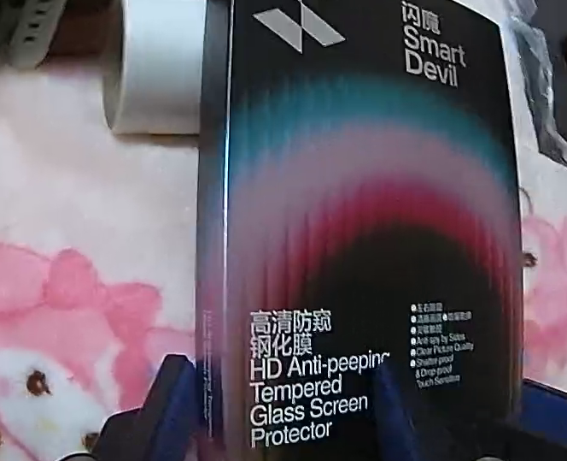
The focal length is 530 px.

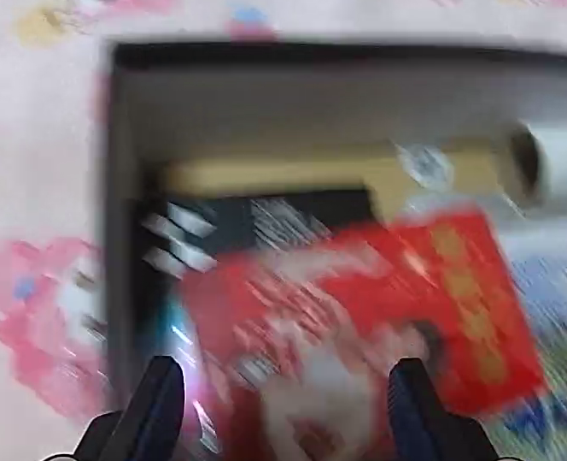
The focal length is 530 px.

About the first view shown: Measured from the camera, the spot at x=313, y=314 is 11.7 cm away.
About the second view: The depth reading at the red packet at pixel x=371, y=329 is 20.0 cm.
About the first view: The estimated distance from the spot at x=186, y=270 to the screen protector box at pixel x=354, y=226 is 4.7 cm.
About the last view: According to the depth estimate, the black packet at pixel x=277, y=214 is 21.2 cm from the camera.
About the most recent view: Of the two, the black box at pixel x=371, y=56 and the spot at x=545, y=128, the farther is the spot at x=545, y=128.
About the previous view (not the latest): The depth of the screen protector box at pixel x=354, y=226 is 12.5 cm.
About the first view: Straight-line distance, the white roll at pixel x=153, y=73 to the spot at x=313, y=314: 7.5 cm.
